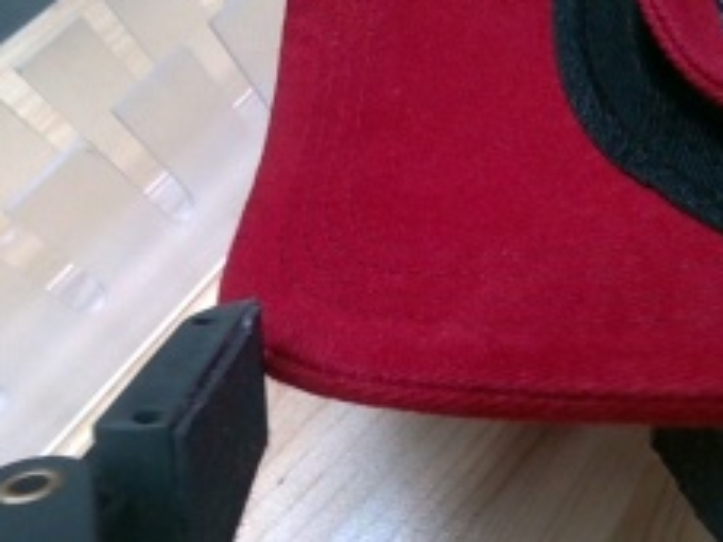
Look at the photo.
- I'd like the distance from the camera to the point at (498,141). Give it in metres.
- 0.166m
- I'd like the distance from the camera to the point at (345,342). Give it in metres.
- 0.126m
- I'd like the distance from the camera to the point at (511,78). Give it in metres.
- 0.177m
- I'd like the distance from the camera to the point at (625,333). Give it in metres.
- 0.094m
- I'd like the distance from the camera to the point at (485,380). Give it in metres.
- 0.100m
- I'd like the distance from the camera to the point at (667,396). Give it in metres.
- 0.083m
